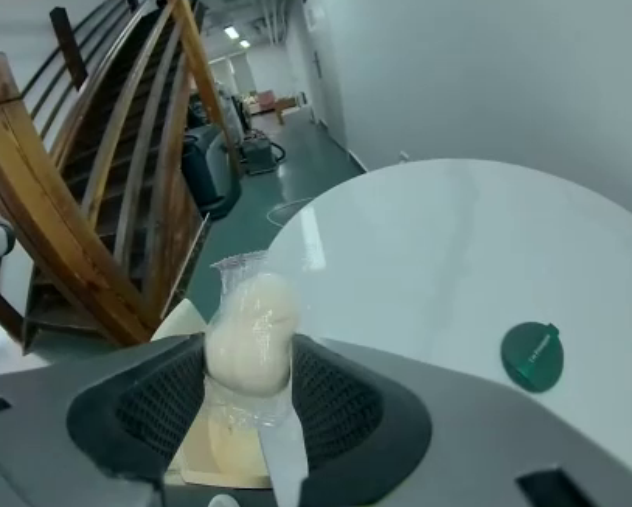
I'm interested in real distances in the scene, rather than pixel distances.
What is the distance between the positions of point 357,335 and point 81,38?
374.1 centimetres

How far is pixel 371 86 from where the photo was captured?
4.236 ft

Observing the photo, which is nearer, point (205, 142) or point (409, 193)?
point (409, 193)

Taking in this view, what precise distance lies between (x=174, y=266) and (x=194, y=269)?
20.7cm

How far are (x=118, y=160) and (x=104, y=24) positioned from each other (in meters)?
2.795

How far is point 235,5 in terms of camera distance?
2.386m

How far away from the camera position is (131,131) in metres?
1.270

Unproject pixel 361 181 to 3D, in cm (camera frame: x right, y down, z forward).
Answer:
(7.8, -11.8, 38.7)

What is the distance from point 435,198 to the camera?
32.4cm

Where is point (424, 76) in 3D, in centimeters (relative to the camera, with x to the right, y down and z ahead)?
(46.7, -66.0, 77.6)

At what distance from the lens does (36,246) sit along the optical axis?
0.335m

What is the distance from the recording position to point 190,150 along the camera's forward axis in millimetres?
1410

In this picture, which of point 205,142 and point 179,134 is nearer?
point 179,134

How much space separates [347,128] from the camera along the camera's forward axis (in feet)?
7.048

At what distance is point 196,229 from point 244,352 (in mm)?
1641

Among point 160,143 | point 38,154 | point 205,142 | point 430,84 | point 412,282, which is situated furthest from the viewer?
point 205,142

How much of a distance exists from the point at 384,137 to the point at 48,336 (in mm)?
2585

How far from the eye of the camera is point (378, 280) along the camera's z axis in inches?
9.36

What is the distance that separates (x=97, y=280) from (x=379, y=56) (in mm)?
1619

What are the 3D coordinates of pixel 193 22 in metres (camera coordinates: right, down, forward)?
(-0.957, -2.060, 1.300)

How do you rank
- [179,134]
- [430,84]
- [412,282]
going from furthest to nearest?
1. [179,134]
2. [430,84]
3. [412,282]

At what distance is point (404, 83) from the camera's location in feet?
3.080

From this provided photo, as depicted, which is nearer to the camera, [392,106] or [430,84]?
[430,84]
